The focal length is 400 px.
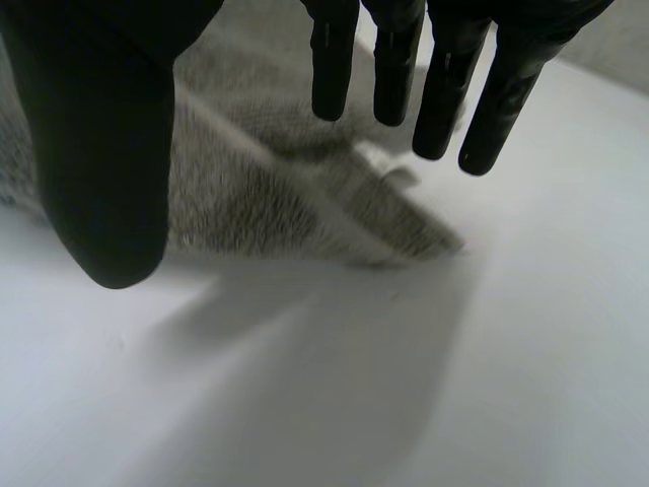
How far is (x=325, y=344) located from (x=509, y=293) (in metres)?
0.155

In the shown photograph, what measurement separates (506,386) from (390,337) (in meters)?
0.085

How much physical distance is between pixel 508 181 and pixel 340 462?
0.301 m

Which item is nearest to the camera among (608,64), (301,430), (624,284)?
(301,430)

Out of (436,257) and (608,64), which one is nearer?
(436,257)

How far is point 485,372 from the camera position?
27.5 cm

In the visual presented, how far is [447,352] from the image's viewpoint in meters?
0.279

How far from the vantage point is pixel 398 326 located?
0.285 m

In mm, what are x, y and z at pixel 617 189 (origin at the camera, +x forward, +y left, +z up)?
(411, -308, 53)

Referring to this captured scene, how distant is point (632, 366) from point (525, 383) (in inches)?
3.58

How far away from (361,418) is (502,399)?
9.9 centimetres

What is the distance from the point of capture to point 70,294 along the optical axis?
263mm

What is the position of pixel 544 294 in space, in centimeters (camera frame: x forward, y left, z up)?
(31.9, -18.0, -4.4)

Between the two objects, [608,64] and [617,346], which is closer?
[617,346]

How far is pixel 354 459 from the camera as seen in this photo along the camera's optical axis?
0.235 metres

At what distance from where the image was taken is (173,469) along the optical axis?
221 mm

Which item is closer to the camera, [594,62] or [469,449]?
[469,449]

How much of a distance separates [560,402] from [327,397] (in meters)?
0.162

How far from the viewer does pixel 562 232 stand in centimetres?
36.2

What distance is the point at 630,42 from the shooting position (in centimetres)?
50.0

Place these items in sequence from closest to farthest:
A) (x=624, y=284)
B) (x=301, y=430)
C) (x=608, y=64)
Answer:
1. (x=301, y=430)
2. (x=624, y=284)
3. (x=608, y=64)

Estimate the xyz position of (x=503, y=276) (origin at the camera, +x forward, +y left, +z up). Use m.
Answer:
(0.323, -0.148, -0.029)

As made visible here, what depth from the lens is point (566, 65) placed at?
0.541 meters
